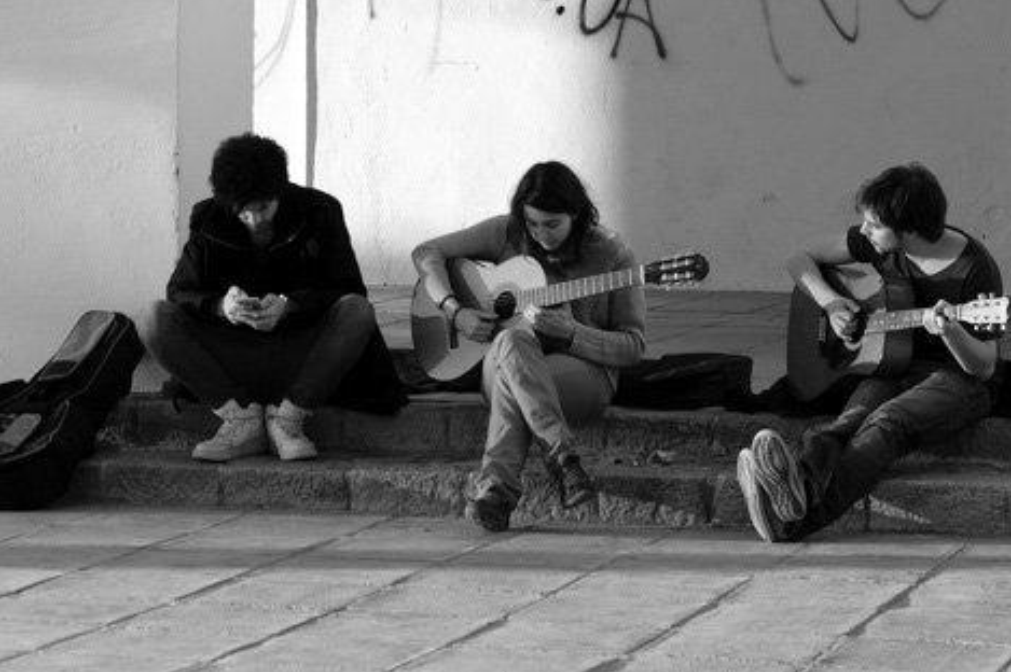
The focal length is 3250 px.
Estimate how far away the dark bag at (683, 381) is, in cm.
838.3
